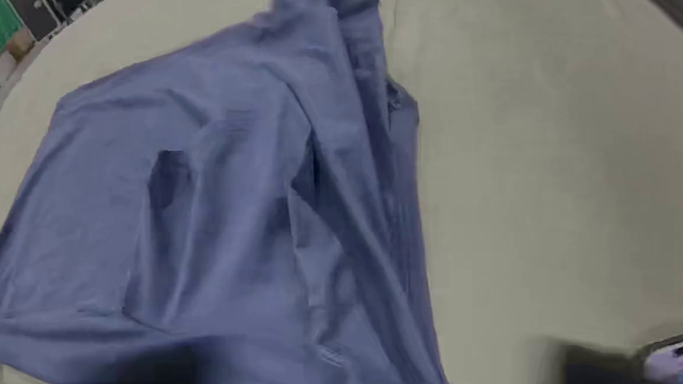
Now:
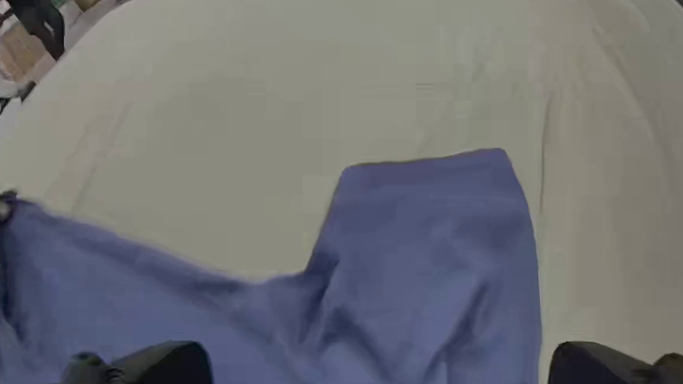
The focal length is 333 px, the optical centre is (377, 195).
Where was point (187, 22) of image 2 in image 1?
[145, 4]
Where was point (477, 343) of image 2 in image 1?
[353, 52]
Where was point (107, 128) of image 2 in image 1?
[96, 72]
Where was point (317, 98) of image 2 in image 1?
[252, 2]
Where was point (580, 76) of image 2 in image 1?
out of view
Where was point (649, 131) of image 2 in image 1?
out of view
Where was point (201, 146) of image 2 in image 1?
[178, 44]
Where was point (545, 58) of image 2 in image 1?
out of view
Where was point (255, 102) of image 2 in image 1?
[211, 16]
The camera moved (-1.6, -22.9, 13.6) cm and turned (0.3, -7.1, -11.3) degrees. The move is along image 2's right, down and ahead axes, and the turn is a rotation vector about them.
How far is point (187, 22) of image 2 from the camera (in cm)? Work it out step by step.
Same point in image 1: (145, 4)
Lens distortion: too large to triangulate
Depth by eye ≈ 55.2 cm
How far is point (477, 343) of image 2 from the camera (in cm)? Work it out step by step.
Same point in image 1: (353, 52)
Lens distortion: too large to triangulate
Depth by eye ≈ 18.0 cm
